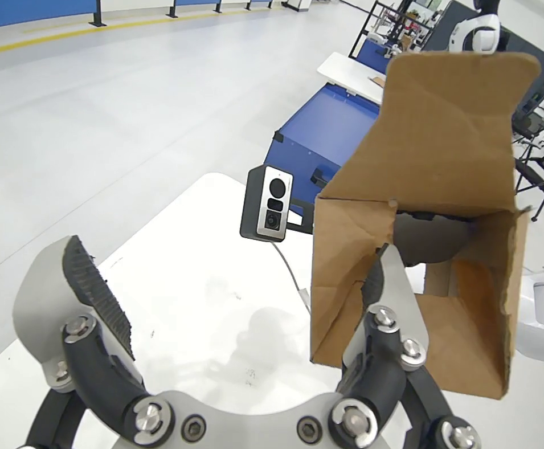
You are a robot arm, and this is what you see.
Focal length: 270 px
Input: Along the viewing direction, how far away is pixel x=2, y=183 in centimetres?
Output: 121.3
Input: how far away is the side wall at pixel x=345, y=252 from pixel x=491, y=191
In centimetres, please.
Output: 5.7
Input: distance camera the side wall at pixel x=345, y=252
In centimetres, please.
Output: 12.3
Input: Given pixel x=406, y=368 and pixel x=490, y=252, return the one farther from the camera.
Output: pixel x=490, y=252
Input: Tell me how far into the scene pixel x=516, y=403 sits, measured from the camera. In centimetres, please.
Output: 154.0
